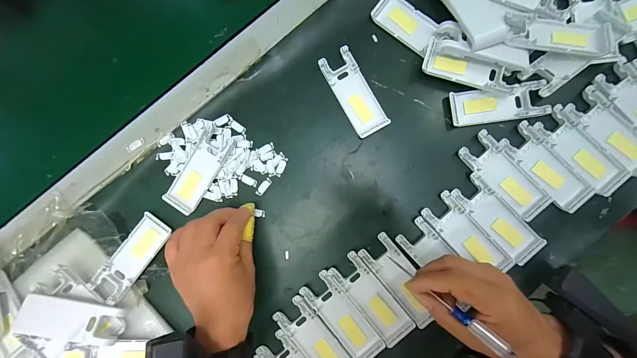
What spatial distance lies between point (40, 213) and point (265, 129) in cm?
29.5

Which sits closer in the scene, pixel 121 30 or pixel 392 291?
pixel 392 291

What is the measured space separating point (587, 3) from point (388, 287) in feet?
1.30

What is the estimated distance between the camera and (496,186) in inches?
12.53

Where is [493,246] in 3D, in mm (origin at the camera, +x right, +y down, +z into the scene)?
(194, 75, 311)

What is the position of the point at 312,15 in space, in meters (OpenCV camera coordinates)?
(-0.007, -0.197, 0.336)

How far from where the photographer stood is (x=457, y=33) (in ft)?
1.01

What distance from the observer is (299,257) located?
332 mm

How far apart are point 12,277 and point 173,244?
0.23 m

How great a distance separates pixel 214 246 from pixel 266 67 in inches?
8.49

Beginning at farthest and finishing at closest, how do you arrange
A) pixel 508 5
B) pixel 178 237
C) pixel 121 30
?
1. pixel 121 30
2. pixel 508 5
3. pixel 178 237

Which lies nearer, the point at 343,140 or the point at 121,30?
the point at 343,140

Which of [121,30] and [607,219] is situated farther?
[121,30]

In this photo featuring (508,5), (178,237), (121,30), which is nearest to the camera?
(178,237)

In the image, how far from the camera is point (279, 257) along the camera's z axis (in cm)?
33.3

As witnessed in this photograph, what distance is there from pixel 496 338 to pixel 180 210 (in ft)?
1.11

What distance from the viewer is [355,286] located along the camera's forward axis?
0.32 m

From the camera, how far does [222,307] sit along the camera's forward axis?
253 mm

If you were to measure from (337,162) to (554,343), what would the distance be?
25.8 cm

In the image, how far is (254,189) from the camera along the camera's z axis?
0.34 meters

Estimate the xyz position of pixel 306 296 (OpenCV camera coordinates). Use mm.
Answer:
(-14, 134, 317)

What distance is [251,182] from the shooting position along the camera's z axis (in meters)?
0.34

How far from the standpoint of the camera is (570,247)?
0.31m
